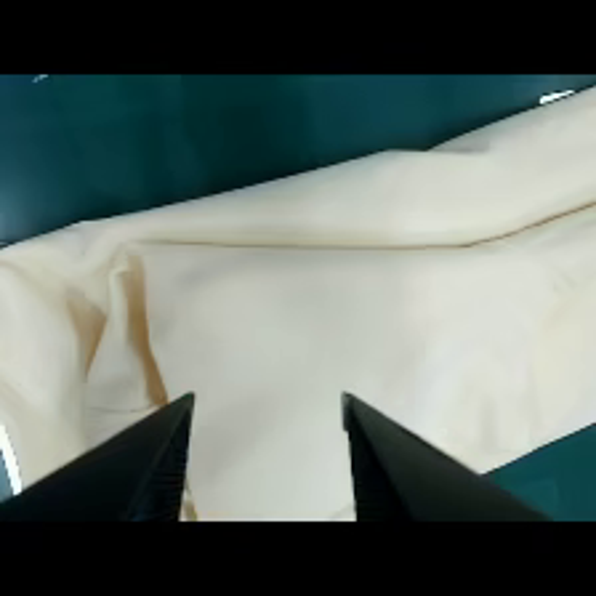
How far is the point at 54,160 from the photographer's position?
9.64 inches

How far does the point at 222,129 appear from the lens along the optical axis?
259mm

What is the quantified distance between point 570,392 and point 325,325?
13.0cm

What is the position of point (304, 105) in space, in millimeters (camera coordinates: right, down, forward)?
(11, -85, 267)

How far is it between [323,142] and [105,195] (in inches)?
3.67

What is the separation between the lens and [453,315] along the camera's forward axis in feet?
0.930

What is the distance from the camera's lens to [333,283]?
268 millimetres

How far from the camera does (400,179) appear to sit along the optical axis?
0.271m

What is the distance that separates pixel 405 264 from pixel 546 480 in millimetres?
147

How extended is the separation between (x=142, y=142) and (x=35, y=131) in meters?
0.039

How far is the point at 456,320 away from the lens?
28.4 cm

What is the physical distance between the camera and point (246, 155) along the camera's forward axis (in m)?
0.263

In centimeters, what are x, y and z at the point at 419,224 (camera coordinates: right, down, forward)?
(6.1, -3.6, 27.5)

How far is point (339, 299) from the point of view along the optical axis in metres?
0.269

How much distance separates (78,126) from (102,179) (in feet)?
0.071

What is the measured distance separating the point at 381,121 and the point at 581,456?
203 mm

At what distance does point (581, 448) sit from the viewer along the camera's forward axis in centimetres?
33.3

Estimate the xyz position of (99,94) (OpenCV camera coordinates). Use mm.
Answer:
(-68, -82, 245)
